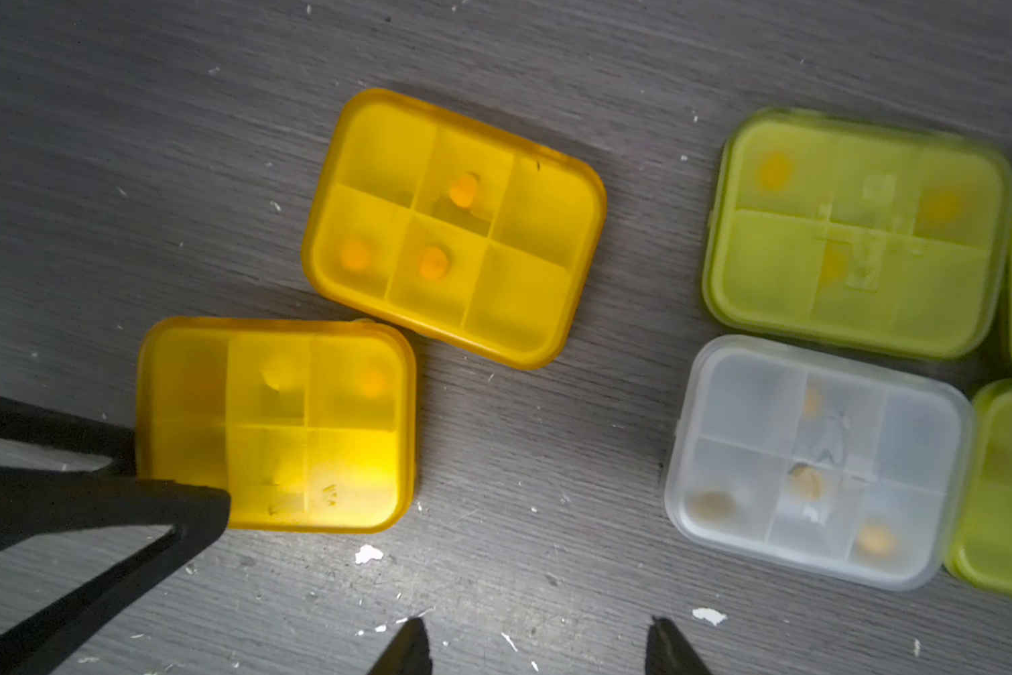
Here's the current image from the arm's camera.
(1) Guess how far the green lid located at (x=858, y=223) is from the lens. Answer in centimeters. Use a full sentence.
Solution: Along the camera's viewing axis, the green lid located at (x=858, y=223) is 14.7 centimeters out.
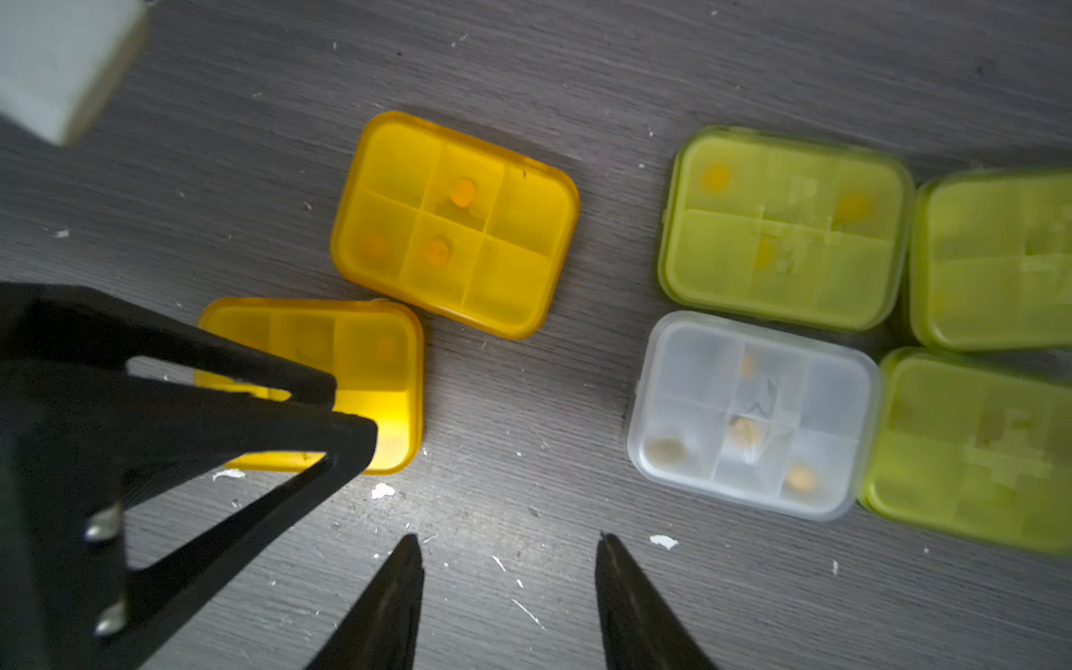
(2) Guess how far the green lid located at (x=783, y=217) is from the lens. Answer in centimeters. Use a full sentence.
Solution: Along the camera's viewing axis, the green lid located at (x=783, y=217) is 14.9 centimeters out.
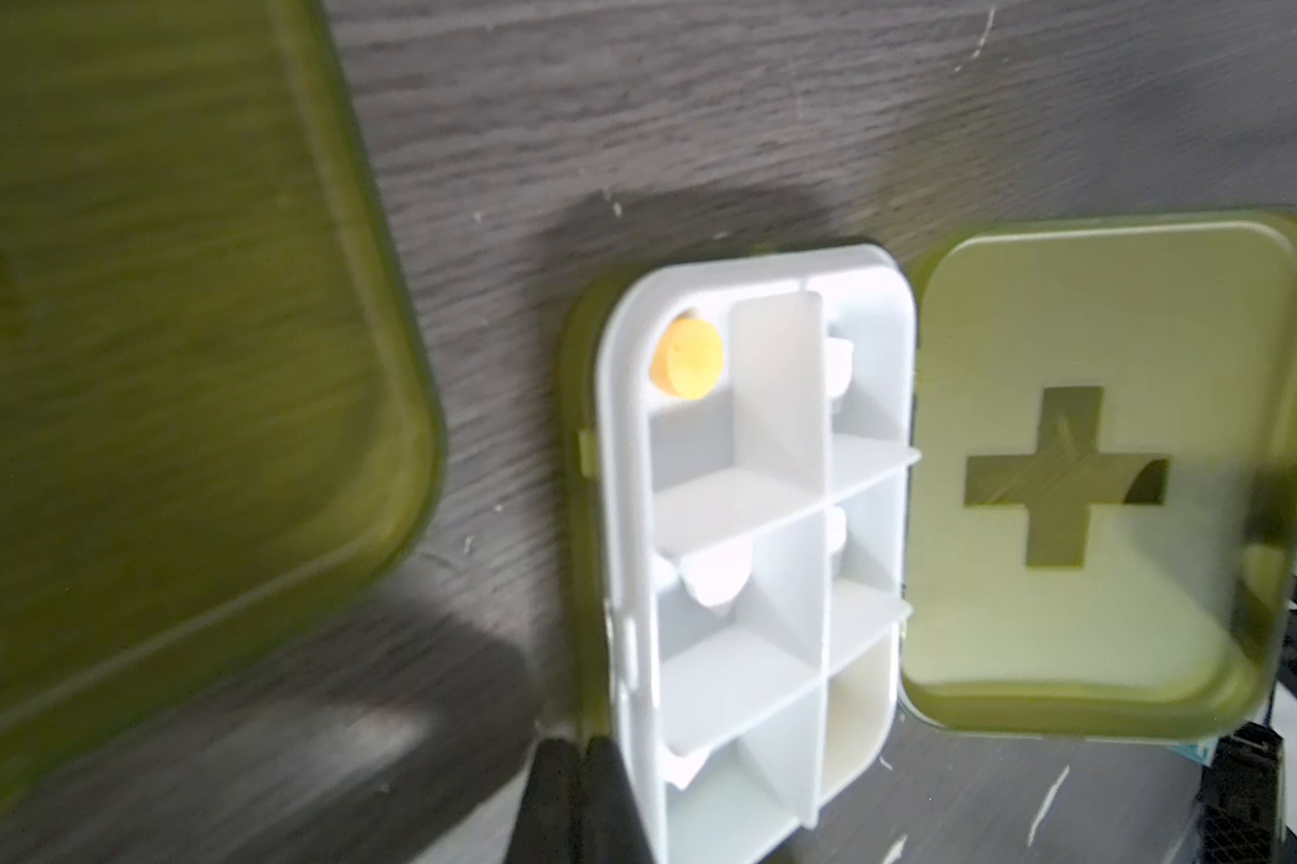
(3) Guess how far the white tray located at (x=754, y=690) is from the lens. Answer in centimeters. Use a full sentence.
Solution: Along the camera's viewing axis, the white tray located at (x=754, y=690) is 9.4 centimeters out.
